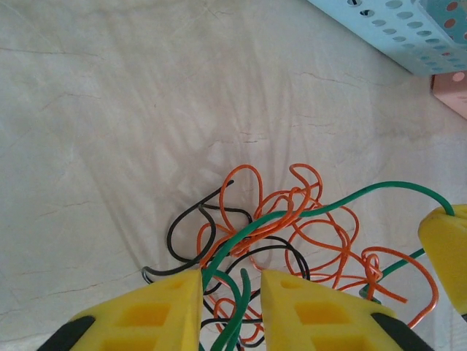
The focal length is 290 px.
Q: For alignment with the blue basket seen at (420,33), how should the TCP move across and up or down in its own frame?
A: 4.9in to the right / 3.0in up
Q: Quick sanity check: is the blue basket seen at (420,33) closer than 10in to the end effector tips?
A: Yep
